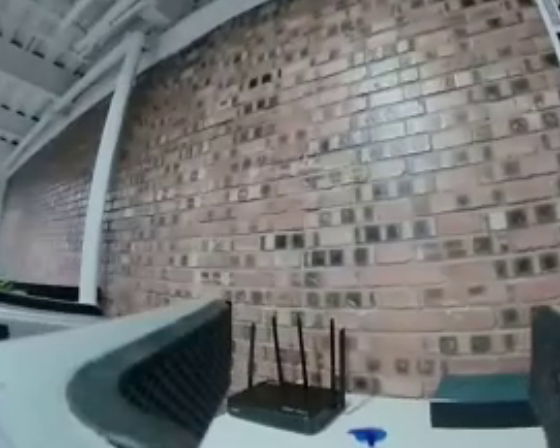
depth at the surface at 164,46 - 185.6 centimeters
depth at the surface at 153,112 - 175.1 centimeters
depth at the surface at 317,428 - 64.8 centimeters
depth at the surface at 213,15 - 155.4 centimeters
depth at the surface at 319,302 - 94.1 centimeters
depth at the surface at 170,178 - 151.5 centimeters
